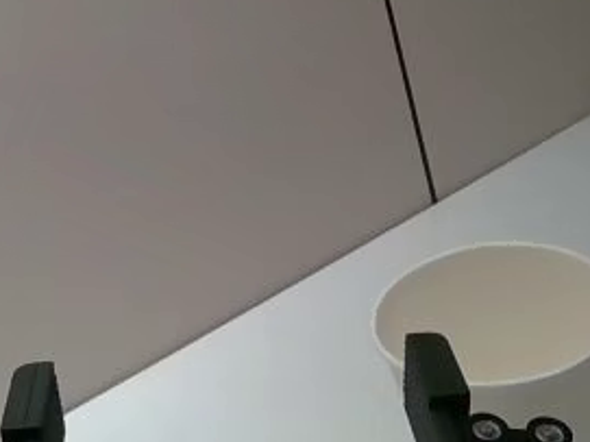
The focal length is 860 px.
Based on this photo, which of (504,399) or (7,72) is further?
(7,72)

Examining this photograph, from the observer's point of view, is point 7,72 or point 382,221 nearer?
point 7,72

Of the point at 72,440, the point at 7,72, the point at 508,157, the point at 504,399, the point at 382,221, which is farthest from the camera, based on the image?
the point at 508,157

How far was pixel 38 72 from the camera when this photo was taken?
18.30 inches

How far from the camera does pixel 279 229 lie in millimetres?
588

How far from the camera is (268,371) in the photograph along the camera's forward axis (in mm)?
522

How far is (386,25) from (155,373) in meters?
0.278

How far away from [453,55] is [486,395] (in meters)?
0.378

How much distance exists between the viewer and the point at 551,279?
0.363 m

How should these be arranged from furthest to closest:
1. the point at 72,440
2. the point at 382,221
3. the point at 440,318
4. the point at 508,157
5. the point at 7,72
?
the point at 508,157 > the point at 382,221 > the point at 72,440 > the point at 7,72 > the point at 440,318

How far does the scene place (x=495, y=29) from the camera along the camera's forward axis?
0.647 meters

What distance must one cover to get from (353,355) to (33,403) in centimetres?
36.2

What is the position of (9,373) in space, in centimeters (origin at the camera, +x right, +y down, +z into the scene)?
(-16.8, 8.9, 50.4)

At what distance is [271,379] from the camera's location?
51.6cm

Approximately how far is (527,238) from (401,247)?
83mm

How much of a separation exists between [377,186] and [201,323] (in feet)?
0.526

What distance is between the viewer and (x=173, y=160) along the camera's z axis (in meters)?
0.528

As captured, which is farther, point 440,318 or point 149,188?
point 149,188

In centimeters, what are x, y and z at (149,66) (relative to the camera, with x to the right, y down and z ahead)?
(-8.7, -9.2, 50.2)

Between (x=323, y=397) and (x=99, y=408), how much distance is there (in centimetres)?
13.7

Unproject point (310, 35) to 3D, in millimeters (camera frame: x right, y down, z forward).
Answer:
(10, -122, 560)

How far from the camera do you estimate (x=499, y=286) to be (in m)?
0.370

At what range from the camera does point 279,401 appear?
497 mm
